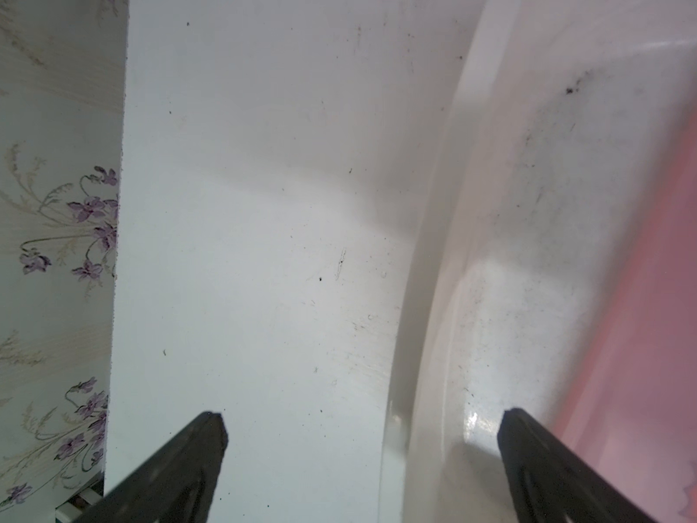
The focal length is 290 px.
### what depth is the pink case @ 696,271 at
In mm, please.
119 mm

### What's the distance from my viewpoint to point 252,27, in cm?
18 cm

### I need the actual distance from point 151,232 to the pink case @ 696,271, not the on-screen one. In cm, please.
32 cm

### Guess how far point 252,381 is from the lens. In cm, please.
21 cm

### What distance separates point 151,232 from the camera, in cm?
23 cm

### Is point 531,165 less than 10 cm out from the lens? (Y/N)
N

